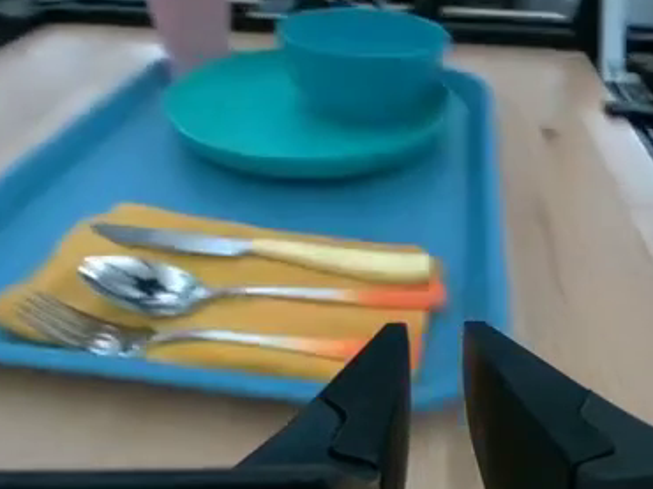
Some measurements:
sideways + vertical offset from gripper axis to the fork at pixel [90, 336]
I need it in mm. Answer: left 159 / down 92
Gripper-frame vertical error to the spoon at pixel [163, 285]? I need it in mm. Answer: down 76
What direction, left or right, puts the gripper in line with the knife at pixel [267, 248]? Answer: left
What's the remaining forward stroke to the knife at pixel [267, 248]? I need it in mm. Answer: 234
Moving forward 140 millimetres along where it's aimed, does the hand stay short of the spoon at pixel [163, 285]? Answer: Yep.
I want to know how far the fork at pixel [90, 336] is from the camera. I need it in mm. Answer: 295
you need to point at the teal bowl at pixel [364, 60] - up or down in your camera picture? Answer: up
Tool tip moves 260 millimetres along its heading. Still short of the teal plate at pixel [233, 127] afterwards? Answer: Yep.
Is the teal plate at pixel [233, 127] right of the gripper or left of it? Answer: left
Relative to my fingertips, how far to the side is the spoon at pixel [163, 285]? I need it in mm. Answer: left 129
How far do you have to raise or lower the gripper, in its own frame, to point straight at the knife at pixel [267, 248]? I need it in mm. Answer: down 70
